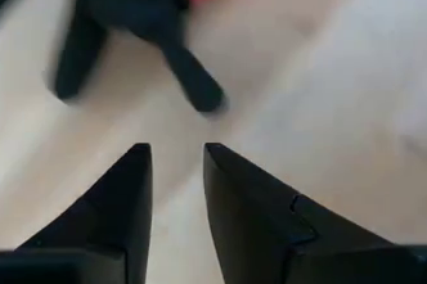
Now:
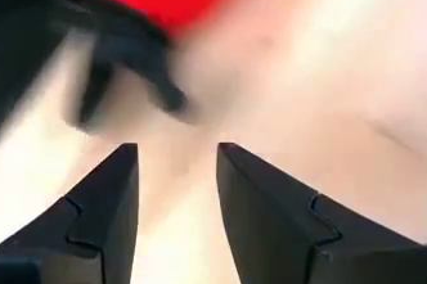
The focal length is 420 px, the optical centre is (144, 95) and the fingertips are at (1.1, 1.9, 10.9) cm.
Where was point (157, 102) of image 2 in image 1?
[163, 76]
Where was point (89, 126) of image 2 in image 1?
[74, 97]
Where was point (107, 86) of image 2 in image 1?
[101, 51]
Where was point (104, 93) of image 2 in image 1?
[97, 58]
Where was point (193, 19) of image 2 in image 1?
out of view
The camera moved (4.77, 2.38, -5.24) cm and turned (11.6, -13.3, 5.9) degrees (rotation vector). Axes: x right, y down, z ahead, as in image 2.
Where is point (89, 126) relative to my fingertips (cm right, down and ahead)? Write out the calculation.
In image 1: (74, 97)
Lens distortion: small
Corrected for the turn = (74, 97) rotated by (-11.6, 13.3, -5.9) degrees = (177, 185)
Parallax in x = 177 - 89 = 88 px
Pixels from centre = 177 - 144 = 33 px
Depth = (focal length × move right - pixels from centre × move ahead) / parallax = (420 × 4.77 - 33 × (-5.24)) / 88 = (2003.4 - (-172.92)) / 88 = 2176.32 / 88 = 24.7 cm
Right of the camera = (x - centre x) × depth / focal length = (89 - 144) × 24.7 / 420 = -3.2 cm
Down from the camera = (y - centre y) × depth / focal length = (126 - 95) × 24.7 / 420 = 1.8 cm
From the fingertips = (right, down, depth) - fingertips = (-3.2, 1.8, 24.7) - (1.1, 1.9, 10.9) = (-4.3, -0.1, 13.8) cm
Is that point where the fingertips would close? no
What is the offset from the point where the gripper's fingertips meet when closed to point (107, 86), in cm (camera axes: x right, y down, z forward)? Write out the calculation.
In image 1: (101, 51)
Lens distortion: small
Corrected for the turn = (101, 51) rotated by (-11.6, 13.3, -5.9) degrees = (199, 136)
Parallax in x = 199 - 107 = 92 px
Pixels from centre = 199 - 144 = 55 px
Depth = (focal length × move right - pixels from centre × move ahead) / parallax = (420 × 4.77 - 55 × (-5.24)) / 92 = (2003.4 - (-288.2)) / 92 = 2291.6 / 92 = 24.9 cm
Right of the camera = (x - centre x) × depth / focal length = (107 - 144) × 24.9 / 420 = -2.2 cm
Down from the camera = (y - centre y) × depth / focal length = (86 - 95) × 24.9 / 420 = -0.5 cm
From the fingertips = (right, down, depth) - fingertips = (-2.2, -0.5, 24.9) - (1.1, 1.9, 10.9) = (-3.3, -2.4, 14.0) cm
Is that point where the fingertips would close? no
